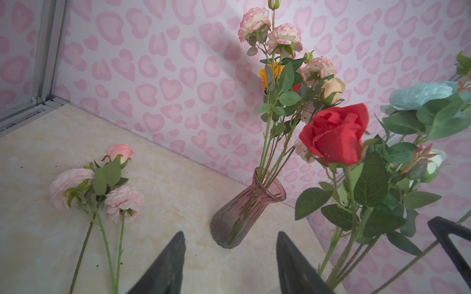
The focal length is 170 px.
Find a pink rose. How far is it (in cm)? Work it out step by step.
Location: (125, 198)
Endpoints: (110, 191), (136, 216)
Apparent size = sqrt((136 - 110)^2 + (216 - 191)^2) = 36 px
True size: about 7.3 cm
Depth = focal length * true size / apparent size = 170 * 7.3 / 36 = 34.5 cm
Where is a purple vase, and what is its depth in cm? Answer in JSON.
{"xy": [234, 218], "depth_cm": 42.8}
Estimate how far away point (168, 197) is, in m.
0.465
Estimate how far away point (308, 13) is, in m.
0.502
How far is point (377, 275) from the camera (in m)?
0.635
